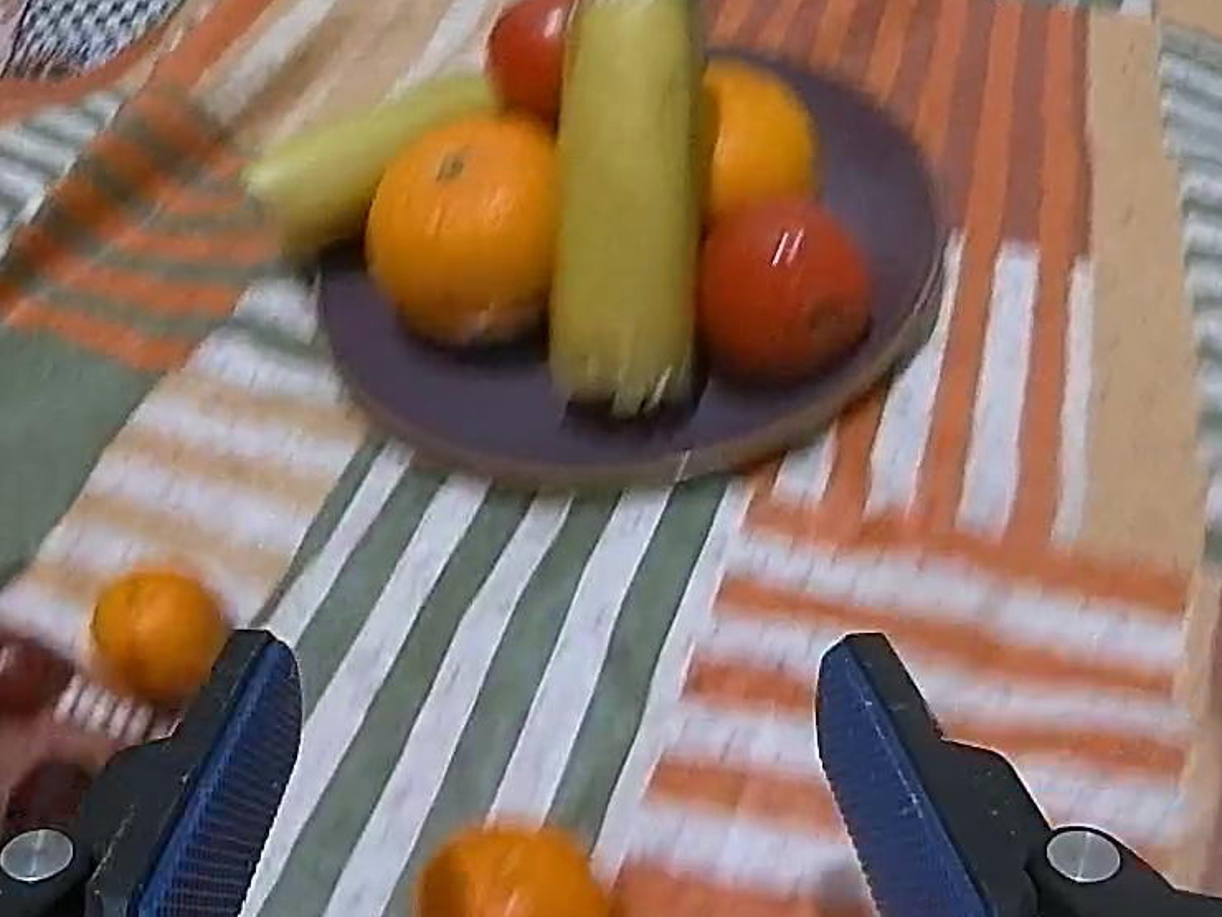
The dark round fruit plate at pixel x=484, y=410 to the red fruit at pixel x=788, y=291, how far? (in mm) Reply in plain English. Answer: The direct distance between the dark round fruit plate at pixel x=484, y=410 and the red fruit at pixel x=788, y=291 works out to 89 mm.
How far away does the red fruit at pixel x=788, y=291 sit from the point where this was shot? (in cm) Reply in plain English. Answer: From where the picture was taken, the red fruit at pixel x=788, y=291 is about 24.6 cm away.
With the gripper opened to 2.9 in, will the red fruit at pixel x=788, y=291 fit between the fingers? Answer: Yes
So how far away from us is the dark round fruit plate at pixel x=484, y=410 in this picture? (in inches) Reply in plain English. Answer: The dark round fruit plate at pixel x=484, y=410 appears at a camera distance of 11.1 in.
